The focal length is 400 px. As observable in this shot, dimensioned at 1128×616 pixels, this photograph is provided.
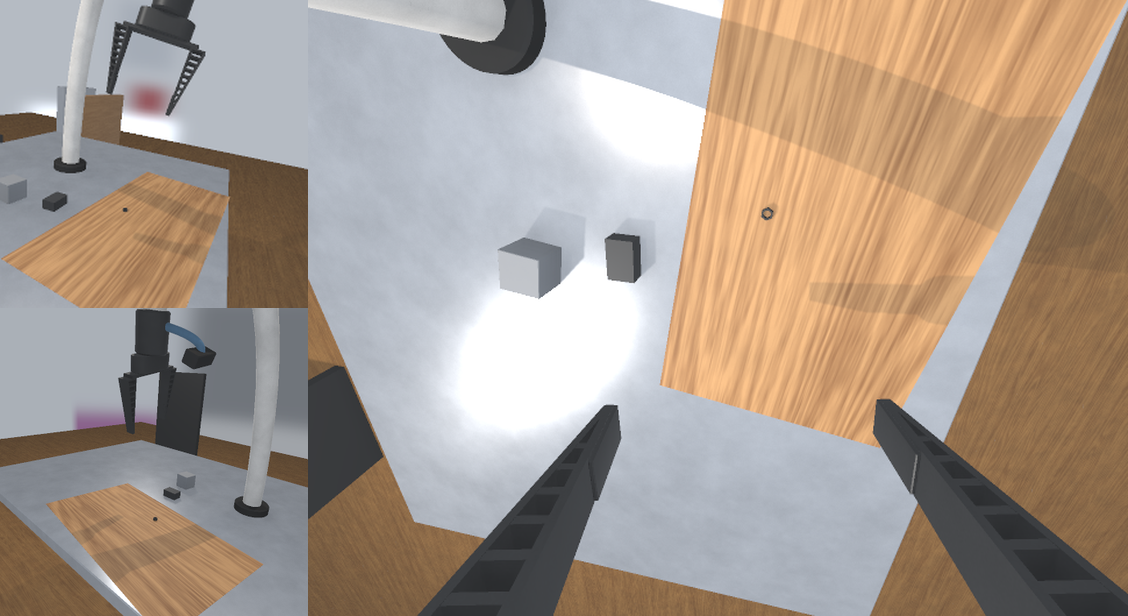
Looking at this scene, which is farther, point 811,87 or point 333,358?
point 333,358

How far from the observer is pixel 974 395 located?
1353mm

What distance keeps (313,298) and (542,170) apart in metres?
2.080

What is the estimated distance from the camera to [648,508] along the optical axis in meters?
0.567

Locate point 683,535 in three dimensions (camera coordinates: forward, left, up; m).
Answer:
(0.579, 0.050, -0.330)

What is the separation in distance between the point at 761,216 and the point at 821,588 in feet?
1.782

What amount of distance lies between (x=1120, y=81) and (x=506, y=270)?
4.471ft

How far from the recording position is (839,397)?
0.425 meters

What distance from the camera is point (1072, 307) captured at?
1170mm

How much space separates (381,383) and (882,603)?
90.17 inches

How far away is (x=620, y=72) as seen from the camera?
32.6 centimetres

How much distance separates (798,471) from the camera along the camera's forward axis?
1.585ft

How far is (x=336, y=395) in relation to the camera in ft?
6.132

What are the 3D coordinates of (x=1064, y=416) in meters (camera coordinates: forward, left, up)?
(1.327, -1.157, -0.360)

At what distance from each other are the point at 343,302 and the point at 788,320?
0.547 meters

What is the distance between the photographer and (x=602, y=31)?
12.39 inches

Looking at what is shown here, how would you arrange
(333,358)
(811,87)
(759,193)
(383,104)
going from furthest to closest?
(333,358) → (383,104) → (759,193) → (811,87)

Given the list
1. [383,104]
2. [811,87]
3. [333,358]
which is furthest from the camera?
[333,358]

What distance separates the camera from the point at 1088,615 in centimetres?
8.5

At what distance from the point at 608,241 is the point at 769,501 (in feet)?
1.250

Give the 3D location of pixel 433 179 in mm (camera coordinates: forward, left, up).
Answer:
(399, 285, 130)

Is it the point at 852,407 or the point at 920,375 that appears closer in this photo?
the point at 920,375

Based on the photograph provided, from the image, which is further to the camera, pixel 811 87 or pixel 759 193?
pixel 759 193
